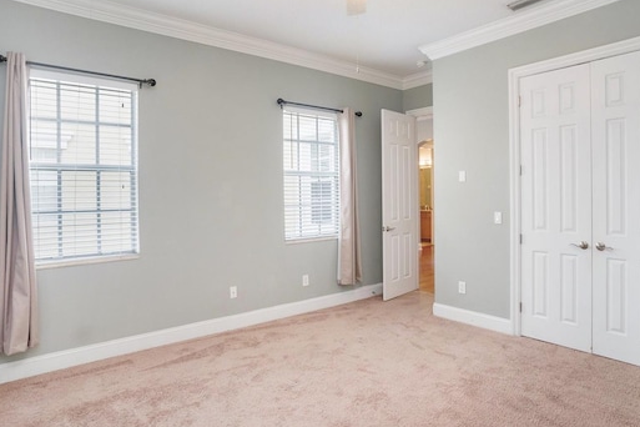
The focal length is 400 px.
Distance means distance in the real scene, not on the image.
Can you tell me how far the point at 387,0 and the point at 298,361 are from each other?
2994 mm

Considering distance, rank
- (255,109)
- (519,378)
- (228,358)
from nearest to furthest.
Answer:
(519,378) → (228,358) → (255,109)

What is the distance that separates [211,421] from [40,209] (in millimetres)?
2065

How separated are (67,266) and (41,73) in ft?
4.87

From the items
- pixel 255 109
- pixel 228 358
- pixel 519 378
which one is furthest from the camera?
pixel 255 109

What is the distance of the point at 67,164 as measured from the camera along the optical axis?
129 inches

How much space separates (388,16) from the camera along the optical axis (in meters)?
3.43

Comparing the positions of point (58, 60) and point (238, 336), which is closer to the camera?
point (58, 60)

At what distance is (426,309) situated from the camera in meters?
4.53

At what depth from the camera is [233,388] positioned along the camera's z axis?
2.86 m

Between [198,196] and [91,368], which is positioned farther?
[198,196]

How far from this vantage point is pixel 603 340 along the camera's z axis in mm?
3061

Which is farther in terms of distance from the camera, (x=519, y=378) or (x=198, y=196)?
(x=198, y=196)

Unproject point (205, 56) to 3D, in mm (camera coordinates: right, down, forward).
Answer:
(-1095, -1511, 3853)

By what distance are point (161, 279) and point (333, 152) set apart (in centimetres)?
237

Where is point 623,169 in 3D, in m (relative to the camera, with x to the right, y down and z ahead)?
(2.32, -0.34, 2.89)

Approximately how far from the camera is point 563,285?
3294 millimetres

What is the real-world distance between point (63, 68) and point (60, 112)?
0.34 m

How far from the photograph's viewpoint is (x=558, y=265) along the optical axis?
10.9 feet

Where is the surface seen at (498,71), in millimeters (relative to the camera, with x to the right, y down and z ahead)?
(1706, -1353, 3638)

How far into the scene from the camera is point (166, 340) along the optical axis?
3716mm

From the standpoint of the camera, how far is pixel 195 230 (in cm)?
385

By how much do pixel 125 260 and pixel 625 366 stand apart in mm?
4040
